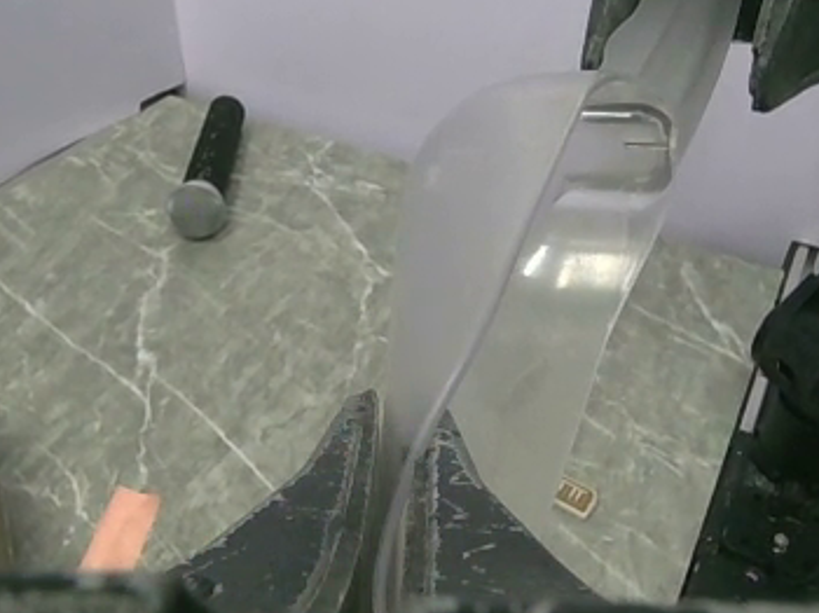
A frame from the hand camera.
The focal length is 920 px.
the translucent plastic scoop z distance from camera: 149 millimeters
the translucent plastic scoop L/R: right
